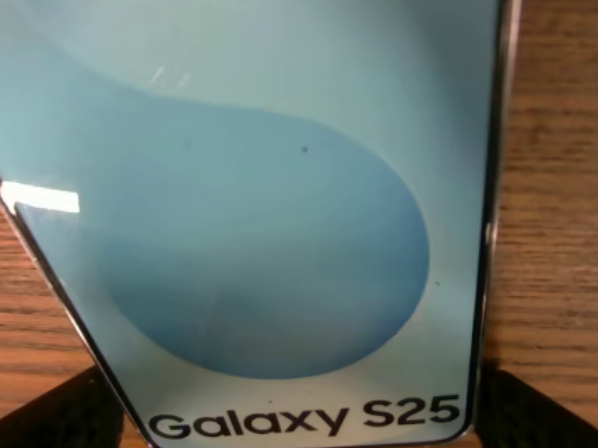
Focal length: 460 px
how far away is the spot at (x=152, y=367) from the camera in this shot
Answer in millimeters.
78 millimeters.

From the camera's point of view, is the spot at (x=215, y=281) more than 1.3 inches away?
yes

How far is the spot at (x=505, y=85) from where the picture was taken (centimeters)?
I'd say 6.0 centimeters.

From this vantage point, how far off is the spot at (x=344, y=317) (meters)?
It's 0.072 meters away.

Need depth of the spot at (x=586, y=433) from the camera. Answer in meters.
I'd estimate 0.066 meters.

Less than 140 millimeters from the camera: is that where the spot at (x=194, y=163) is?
yes

